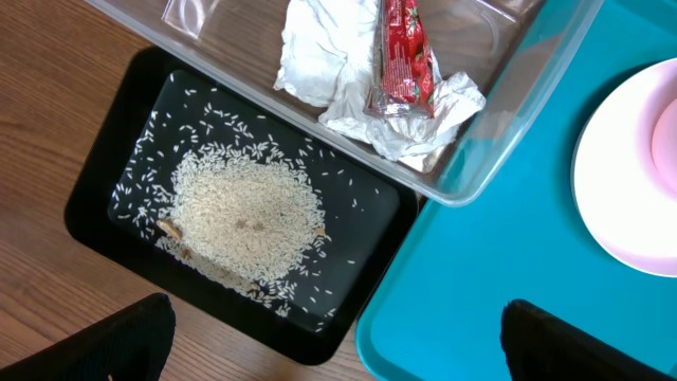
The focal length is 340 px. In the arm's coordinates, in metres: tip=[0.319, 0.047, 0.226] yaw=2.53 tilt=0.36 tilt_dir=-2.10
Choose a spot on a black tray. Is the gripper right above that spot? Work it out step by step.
Black tray: at (309, 347)
Going straight down, the gripper lands at: (347, 204)
Offset right in the image: about -0.034 m
Offset up in the image: about -0.138 m
Image right, in the arm's axes = (cos(yaw), sin(yaw)) = (cos(2.53), sin(2.53)) = (-0.819, 0.574)
Image up, in the arm's axes = (-sin(yaw), cos(yaw)) = (-0.574, -0.819)
Move = offset right * image right + offset up * image up = -0.034 * (-0.819, 0.574) + (-0.138) * (-0.574, -0.819) = (0.107, 0.094) m
New position = tip + move = (0.319, 0.047) + (0.107, 0.094) = (0.426, 0.141) m
Distance to move = sqrt(0.107^2 + 0.094^2) = 0.142 m
Lined up (within 0.02 m)? 0.142 >= 0.02, so no
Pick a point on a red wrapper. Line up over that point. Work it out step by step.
Red wrapper: at (403, 84)
Going straight down, the gripper lands at: (347, 204)
Offset right in the image: about 0.042 m
Offset up in the image: about 0.099 m
Image right, in the arm's axes = (cos(yaw), sin(yaw)) = (cos(2.53), sin(2.53)) = (-0.819, 0.574)
Image up, in the arm's axes = (-sin(yaw), cos(yaw)) = (-0.574, -0.819)
Move = offset right * image right + offset up * image up = 0.042 * (-0.819, 0.574) + 0.099 * (-0.574, -0.819) = (-0.091, -0.057) m
New position = tip + move = (0.319, 0.047) + (-0.091, -0.057) = (0.228, -0.010) m
Distance to move = sqrt((-0.091)^2 + (-0.057)^2) = 0.107 m
Lined up before the move (within 0.02 m)? 0.107 >= 0.02, so no
